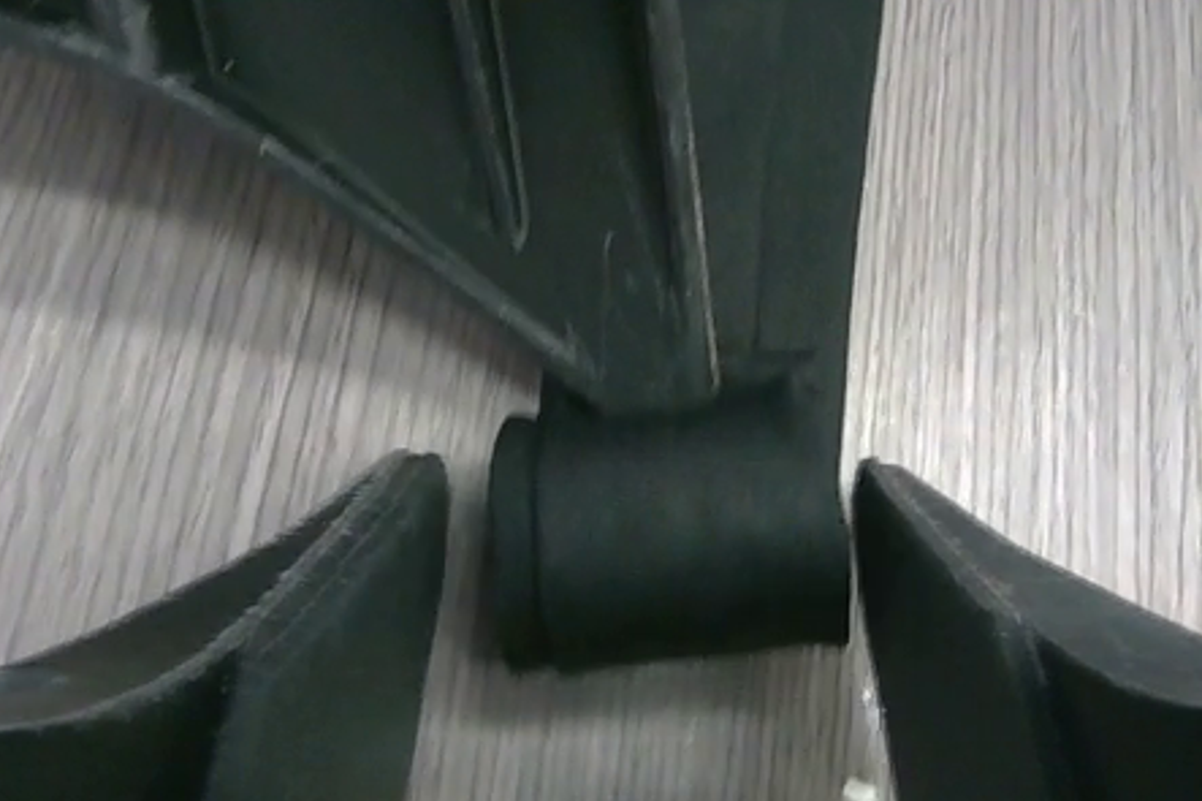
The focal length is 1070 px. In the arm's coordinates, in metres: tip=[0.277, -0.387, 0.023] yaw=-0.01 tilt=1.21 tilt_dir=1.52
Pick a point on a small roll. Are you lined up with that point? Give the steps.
Small roll: pixel (682, 533)
Where the gripper would land if lowered vertically: (651, 486)
Gap right in the image ≈ 0.003 m
Gap up in the image ≈ -0.008 m
Image right, in the arm's axes = (cos(yaw), sin(yaw)) = (cos(-0.01), sin(-0.01)) = (1.000, -0.010)
Image up, in the arm's axes = (-sin(yaw), cos(yaw)) = (0.010, 1.000)
Move = gap right × image right + gap up × image up = 0.003 × (1.000, -0.010) + (-0.008) × (0.010, 1.000) = (0.003, -0.008) m
Goal = tip + move = (0.277, -0.387) + (0.003, -0.008) = (0.280, -0.395) m
Distance to move = √(0.003² + (-0.008)²) = 0.009 m
Lined up (within 0.02 m)? 0.009 < 0.02, so yes
